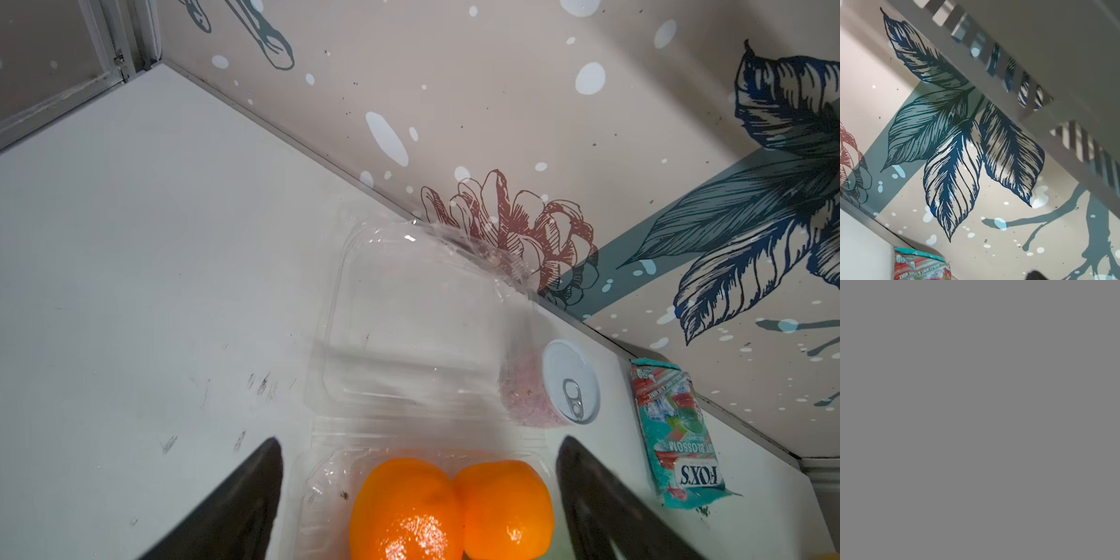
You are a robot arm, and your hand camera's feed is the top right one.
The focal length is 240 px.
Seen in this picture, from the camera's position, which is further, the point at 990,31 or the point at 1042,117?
the point at 1042,117

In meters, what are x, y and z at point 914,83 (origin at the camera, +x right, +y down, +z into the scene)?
(-0.086, -0.070, 0.304)

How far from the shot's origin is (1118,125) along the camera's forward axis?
0.147m

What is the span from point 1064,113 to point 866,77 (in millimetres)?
253

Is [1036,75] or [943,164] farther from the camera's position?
[943,164]

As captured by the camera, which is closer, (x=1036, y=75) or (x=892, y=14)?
(x=1036, y=75)

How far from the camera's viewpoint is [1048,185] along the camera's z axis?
39.3 cm

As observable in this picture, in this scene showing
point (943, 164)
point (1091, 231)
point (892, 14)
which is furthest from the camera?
point (1091, 231)

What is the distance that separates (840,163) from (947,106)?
210 mm

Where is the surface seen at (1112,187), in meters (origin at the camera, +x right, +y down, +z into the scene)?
(0.079, 0.029, 0.183)

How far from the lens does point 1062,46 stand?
4.86 inches

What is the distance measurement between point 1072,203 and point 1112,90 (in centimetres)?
30.5

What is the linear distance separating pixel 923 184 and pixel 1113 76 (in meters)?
0.315

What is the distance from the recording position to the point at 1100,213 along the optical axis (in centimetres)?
41.7

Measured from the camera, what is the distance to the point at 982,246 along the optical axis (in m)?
0.464

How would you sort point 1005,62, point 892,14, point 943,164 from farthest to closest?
point 943,164
point 892,14
point 1005,62

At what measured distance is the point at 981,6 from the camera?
0.114 metres

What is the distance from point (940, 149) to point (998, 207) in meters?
0.140

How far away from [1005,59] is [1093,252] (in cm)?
41.4

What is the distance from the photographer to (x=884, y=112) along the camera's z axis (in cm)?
32.1

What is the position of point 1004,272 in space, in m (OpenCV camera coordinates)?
(0.044, 0.247, 0.500)

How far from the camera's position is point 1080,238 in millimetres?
446

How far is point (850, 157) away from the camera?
35.3cm
